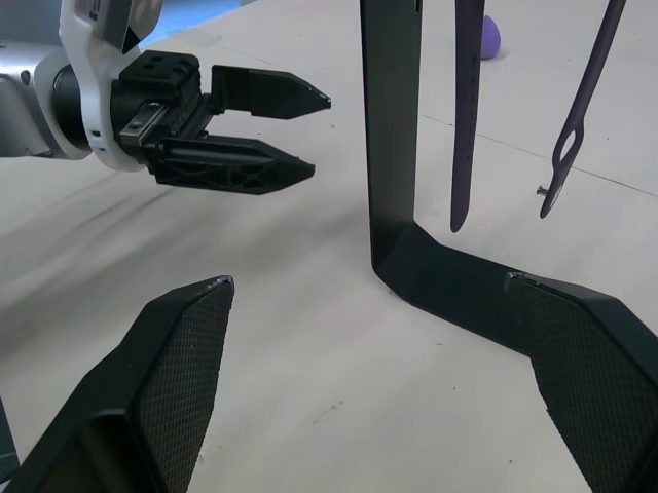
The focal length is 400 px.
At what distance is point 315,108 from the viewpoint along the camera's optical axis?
26.6 centimetres

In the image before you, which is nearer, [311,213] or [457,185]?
[457,185]

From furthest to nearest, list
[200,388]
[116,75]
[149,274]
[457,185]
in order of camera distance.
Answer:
[149,274] → [116,75] → [457,185] → [200,388]

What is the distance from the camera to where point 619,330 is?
67mm

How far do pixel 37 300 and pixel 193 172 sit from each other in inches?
7.19

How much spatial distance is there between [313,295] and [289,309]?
0.057 feet

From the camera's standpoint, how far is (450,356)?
8.53 inches

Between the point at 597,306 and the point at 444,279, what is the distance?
0.179m

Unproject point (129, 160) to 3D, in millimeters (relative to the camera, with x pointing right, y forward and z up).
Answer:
(-111, 223, 47)

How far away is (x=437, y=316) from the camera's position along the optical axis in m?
0.235

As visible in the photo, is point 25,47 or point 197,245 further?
point 197,245

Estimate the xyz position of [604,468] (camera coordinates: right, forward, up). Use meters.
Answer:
(0.046, 0.068, -0.038)

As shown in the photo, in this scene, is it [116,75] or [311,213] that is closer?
[116,75]

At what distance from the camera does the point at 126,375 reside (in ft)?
0.197

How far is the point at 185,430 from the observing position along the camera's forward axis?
0.234 feet

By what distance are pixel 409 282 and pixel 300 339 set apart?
0.075 metres

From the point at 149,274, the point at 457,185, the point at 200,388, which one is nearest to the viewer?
the point at 200,388

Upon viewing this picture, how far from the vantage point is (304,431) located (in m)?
0.200

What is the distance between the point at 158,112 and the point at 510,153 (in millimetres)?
267

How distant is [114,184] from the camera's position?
0.383 m

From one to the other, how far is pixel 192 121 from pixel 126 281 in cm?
13.0

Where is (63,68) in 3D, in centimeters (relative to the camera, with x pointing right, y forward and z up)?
(-14.4, 21.6, 9.6)

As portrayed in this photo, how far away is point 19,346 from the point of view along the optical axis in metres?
0.261
